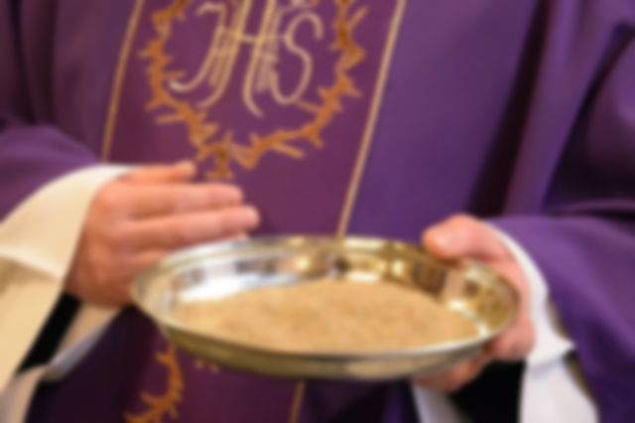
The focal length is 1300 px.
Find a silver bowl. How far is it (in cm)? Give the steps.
Location: (311, 266)
Edge pixels: (132, 290), (516, 308)
Size in pixels = sqrt((516 - 132)^2 + (308 - 290)^2) = 384 px
Actual size: about 22.5 cm
Distance from the camera = focal length * actual size / size in pixels = 1300 * 22.5 / 384 = 76.2 cm
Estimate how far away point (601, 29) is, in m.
0.878
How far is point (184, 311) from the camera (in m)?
0.733
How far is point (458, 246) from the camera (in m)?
0.753
